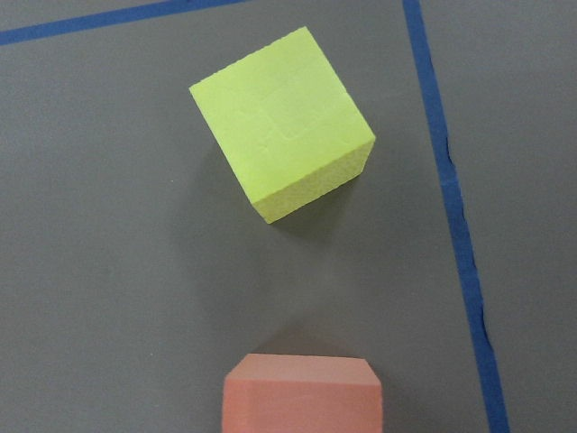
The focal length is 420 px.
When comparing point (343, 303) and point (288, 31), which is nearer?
point (343, 303)

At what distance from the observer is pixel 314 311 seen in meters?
0.228

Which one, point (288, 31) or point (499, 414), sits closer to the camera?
point (499, 414)

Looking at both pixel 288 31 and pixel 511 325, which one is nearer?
pixel 511 325

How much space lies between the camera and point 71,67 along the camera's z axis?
262 mm

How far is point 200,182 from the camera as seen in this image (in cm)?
24.5

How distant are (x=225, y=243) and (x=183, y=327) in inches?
2.06

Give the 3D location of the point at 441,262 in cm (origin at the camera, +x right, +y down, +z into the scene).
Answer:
(8.3, 2.4, 22.7)

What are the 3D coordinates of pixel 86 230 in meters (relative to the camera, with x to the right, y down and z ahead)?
(-0.119, 0.007, 0.246)

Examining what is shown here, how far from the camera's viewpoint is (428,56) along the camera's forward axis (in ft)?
0.804

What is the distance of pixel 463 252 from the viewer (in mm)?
227

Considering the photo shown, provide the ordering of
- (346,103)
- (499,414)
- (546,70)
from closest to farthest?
(346,103) < (499,414) < (546,70)

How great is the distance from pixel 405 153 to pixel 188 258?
0.448 ft

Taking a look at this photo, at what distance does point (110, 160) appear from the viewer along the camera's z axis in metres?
0.251

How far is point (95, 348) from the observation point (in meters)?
0.235

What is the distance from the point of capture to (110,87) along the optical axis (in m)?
0.258

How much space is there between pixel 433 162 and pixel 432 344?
0.324ft

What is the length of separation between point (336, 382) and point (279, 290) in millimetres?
80

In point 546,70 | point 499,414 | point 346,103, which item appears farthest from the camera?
point 546,70

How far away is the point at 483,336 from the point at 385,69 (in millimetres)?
159

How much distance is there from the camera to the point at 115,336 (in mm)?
235

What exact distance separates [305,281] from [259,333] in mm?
38

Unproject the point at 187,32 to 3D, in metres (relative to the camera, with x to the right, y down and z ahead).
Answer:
(-0.063, -0.116, 0.259)
